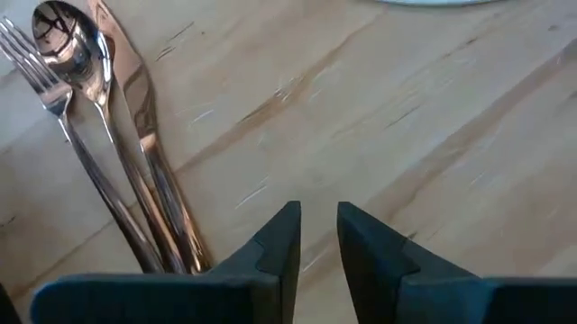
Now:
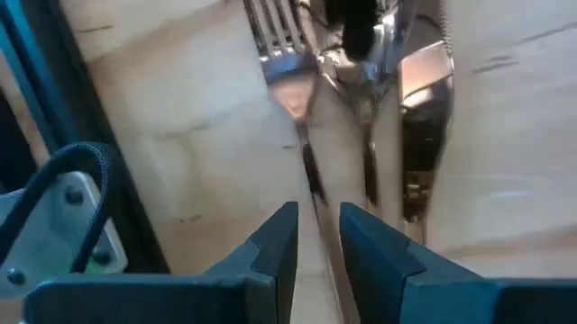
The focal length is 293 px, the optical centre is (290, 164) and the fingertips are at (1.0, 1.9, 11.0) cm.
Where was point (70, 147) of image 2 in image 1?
out of view
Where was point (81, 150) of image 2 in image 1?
out of view
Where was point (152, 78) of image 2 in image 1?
out of view
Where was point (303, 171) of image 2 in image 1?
[75, 154]
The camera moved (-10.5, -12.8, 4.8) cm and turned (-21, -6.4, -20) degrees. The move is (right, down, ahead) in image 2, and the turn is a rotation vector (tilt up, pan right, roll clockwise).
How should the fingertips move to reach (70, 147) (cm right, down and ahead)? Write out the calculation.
Match in image 1: out of view, so can't triangulate
Estimated depth ≈ 13.6 cm
Right of the camera ≈ -10.4 cm
Down from the camera ≈ -0.8 cm
From the fingertips = (right, down, depth) - fingertips = (-10.4, -0.8, 13.6) - (1.0, 1.9, 11.0) = (-11.4, -2.7, 2.6) cm
Between the fingers? no
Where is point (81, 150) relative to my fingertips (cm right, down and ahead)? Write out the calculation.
Match in image 1: out of view, so can't triangulate
Estimated depth ≈ 13.6 cm
Right of the camera = (x - centre x) · depth / focal length = (81 - 290) · 13.6 / 293 = -9.7 cm
Down from the camera = (y - centre y) · depth / focal length = (150 - 164) · 13.6 / 293 = -0.6 cm
From the fingertips = (right, down, depth) - fingertips = (-9.7, -0.6, 13.6) - (1.0, 1.9, 11.0) = (-10.7, -2.5, 2.6) cm
Between the fingers? no
